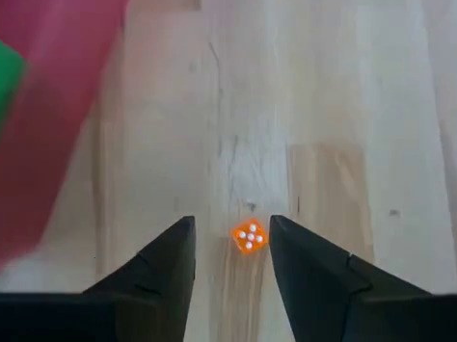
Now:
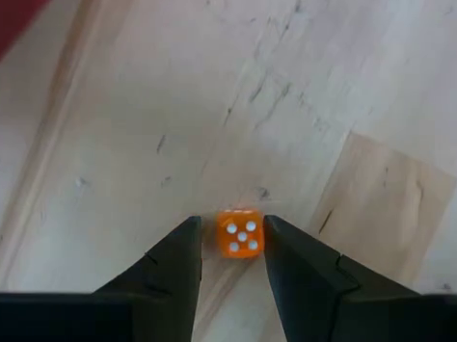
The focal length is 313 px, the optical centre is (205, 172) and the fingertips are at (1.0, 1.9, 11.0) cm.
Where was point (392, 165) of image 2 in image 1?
[320, 153]
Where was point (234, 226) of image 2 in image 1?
[243, 232]
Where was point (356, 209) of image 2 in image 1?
[313, 189]
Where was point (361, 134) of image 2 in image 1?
[293, 144]
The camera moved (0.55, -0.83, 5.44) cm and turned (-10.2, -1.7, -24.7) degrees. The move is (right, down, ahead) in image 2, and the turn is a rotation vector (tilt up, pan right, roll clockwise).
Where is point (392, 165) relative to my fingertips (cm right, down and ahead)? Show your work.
Same point in image 1: (320, 153)
Lens distortion: small
With the camera's turn undone = (320, 153) rotated by (10.2, 1.7, 24.7) degrees = (341, 151)
Shift in x = 341 - 392 = -51 px
Pixels from centre = 341 - 205 = 136 px
Depth = (focal length * move right - pixels from centre * move ahead) / shift = (313 * 0.55 - 136 * 5.44) / (-51) = (172.15 - 739.84) / (-51) = -567.69 / (-51) = 11.1 cm
Right of the camera = (x - centre x) * depth / focal length = (392 - 205) * 11.1 / 313 = 6.6 cm
Down from the camera = (y - centre y) * depth / focal length = (165 - 172) * 11.1 / 313 = -0.2 cm
Offset = (right, down, depth) - fingertips = (6.6, -0.2, 11.1) - (1.0, 1.9, 11.0) = (5.6, -2.1, 0.1) cm
Between the fingers? no
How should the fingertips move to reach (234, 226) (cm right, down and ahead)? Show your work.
Same point in image 1: (243, 232)
Lens distortion: small
With the camera's turn undone = (243, 232) rotated by (10.2, 1.7, 24.7) degrees = (235, 189)
Shift in y = 189 - 226 = -37 px
Pixels from centre = 189 - 172 = 17 px
Depth = (focal length * move down - pixels from centre * move ahead) / shift = (313 * (-0.83) - 17 * 5.44) / (-37) = (-259.79 - 92.48) / (-37) = -352.27 / (-37) = 9.5 cm
Right of the camera = (x - centre x) * depth / focal length = (234 - 205) * 9.5 / 313 = 0.9 cm
Down from the camera = (y - centre y) * depth / focal length = (226 - 172) * 9.5 / 313 = 1.6 cm
Offset = (right, down, depth) - fingertips = (0.9, 1.6, 9.5) - (1.0, 1.9, 11.0) = (-0.1, -0.3, -1.5) cm
Between the fingers? yes
